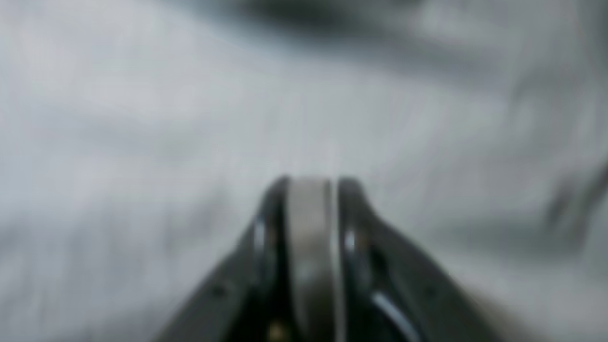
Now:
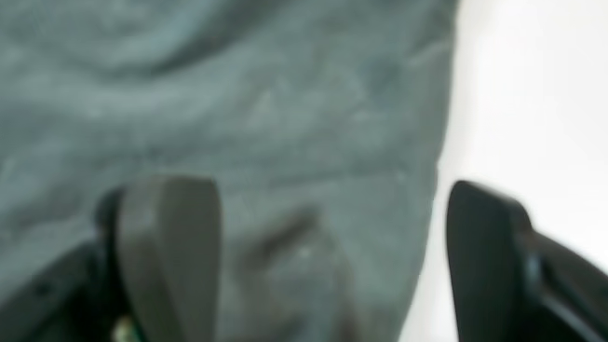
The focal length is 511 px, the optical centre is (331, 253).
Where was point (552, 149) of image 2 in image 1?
out of view
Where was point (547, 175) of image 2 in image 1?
out of view
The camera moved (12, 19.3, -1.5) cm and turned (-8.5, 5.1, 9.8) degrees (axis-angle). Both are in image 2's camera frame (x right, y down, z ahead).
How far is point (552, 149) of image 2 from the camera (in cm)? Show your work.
In image 1: out of view, so can't triangulate
Estimated depth ~ 15.5 cm
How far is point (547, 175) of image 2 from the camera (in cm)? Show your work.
In image 1: out of view, so can't triangulate
Estimated depth ~ 15.4 cm
